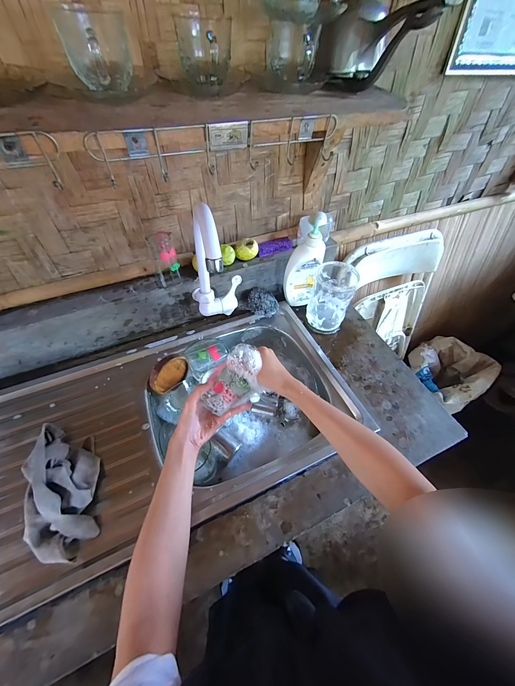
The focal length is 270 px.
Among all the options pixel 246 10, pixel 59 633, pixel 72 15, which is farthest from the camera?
pixel 246 10

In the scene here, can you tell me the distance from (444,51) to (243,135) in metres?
0.628

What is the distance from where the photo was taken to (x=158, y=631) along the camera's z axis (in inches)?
10.26

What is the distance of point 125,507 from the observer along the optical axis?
44.9 cm

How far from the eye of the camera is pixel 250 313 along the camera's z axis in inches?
28.70

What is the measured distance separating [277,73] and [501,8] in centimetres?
63.1

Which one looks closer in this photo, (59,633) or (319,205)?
(59,633)

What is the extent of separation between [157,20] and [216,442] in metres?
0.733

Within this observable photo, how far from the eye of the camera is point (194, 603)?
3.175 ft

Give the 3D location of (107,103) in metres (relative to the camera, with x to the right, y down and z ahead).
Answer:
(-0.198, -0.316, 0.349)

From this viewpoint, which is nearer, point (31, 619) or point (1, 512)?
point (31, 619)

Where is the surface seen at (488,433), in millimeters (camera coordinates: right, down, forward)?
(1228, 481, 1409)

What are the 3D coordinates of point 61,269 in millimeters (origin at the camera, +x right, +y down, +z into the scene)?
(-421, -159, 570)

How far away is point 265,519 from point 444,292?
4.093 feet

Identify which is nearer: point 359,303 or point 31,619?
point 31,619

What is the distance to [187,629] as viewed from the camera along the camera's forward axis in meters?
0.919

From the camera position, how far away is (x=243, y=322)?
2.335 feet

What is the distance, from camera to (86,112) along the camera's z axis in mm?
336

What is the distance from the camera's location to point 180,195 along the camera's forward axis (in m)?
0.569

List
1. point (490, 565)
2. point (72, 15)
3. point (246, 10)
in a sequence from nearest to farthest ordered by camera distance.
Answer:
point (72, 15) < point (246, 10) < point (490, 565)

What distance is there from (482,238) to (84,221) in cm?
144.3

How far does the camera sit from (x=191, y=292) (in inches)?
25.22

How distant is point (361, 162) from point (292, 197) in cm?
21.8
